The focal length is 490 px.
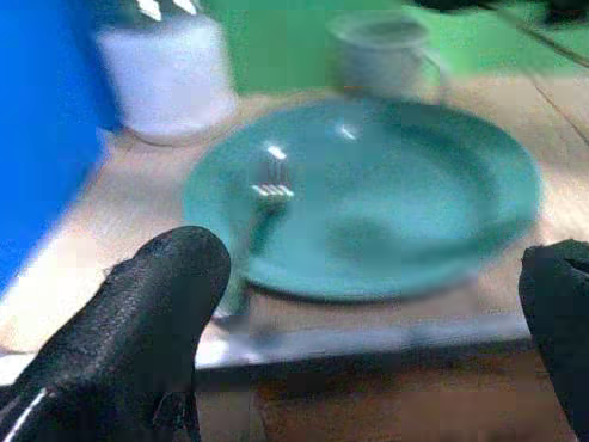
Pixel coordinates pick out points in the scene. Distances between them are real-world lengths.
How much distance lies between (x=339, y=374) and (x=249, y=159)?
0.587 feet

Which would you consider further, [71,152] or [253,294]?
[71,152]

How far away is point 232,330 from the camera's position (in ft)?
0.871

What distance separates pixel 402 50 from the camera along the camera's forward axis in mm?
387

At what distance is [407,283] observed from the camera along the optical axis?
0.256 metres

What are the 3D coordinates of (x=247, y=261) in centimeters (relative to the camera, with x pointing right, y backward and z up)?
(-2.6, -28.2, -2.3)

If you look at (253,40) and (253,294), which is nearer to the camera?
(253,294)

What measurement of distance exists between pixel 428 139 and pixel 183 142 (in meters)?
0.213

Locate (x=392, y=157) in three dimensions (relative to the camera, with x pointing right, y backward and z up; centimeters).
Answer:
(7.5, -37.0, 4.9)

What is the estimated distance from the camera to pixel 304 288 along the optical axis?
263 millimetres

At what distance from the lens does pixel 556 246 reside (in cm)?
8.7

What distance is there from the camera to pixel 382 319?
261 millimetres

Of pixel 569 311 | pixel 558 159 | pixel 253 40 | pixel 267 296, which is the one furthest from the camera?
pixel 253 40

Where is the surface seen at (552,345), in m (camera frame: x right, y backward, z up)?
(0.046, -0.084, -0.022)

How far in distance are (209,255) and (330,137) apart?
31.1 cm

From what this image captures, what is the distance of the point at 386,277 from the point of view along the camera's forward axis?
27.4 centimetres

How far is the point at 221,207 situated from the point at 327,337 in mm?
116

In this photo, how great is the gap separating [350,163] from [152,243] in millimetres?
301

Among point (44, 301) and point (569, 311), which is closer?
point (569, 311)

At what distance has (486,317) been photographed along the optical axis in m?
0.254

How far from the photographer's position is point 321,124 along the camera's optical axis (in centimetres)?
39.7

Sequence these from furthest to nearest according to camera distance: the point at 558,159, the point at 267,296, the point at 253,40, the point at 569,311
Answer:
the point at 253,40, the point at 558,159, the point at 267,296, the point at 569,311
